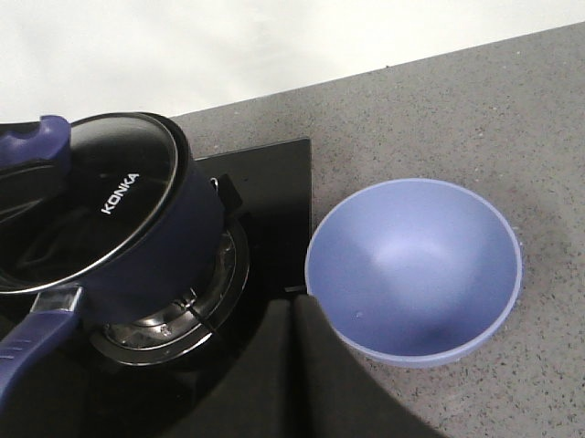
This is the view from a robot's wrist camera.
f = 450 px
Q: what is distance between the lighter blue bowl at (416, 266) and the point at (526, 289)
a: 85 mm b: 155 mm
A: a
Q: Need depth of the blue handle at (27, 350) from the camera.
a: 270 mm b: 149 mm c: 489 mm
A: a
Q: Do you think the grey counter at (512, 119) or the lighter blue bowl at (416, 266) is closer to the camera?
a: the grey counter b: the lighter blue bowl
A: b
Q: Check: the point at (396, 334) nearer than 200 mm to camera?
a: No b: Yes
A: a
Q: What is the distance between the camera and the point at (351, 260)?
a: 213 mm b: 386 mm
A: b
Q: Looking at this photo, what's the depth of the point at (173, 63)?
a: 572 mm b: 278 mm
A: a
